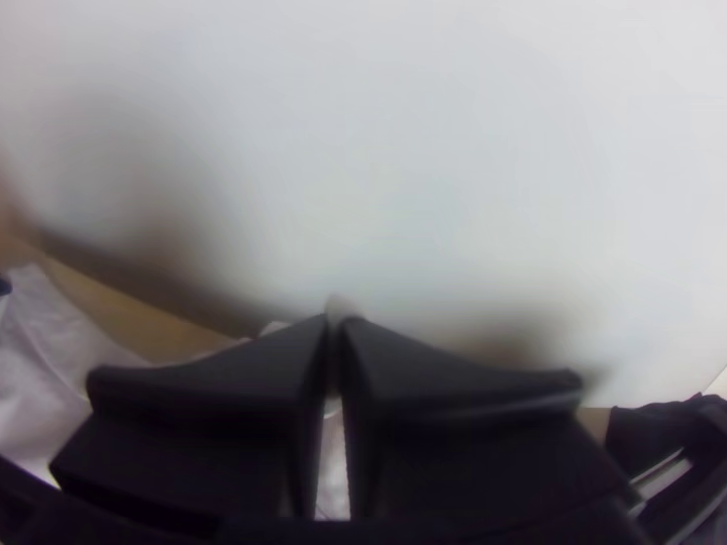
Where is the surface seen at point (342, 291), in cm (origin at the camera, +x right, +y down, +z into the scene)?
(-2.5, 2.3, 42.9)

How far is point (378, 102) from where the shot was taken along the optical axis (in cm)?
28.0

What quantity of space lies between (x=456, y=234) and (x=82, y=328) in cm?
44.3

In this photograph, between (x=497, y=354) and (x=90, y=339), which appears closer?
(x=90, y=339)

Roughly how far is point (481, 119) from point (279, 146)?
0.648ft

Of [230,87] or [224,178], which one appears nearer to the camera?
[230,87]

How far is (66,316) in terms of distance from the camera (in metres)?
0.313

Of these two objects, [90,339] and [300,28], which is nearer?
[300,28]

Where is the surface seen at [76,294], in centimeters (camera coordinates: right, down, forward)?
(-37.7, 4.2, 34.4)

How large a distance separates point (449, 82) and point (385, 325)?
0.305 meters

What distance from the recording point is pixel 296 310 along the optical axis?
0.469 meters

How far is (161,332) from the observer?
13.15 inches

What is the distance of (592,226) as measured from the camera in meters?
0.308

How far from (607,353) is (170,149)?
0.659 meters

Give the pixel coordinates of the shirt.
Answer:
[34,353]

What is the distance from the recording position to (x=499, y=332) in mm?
423

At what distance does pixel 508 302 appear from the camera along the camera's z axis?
0.391m

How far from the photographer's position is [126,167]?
1.246 feet
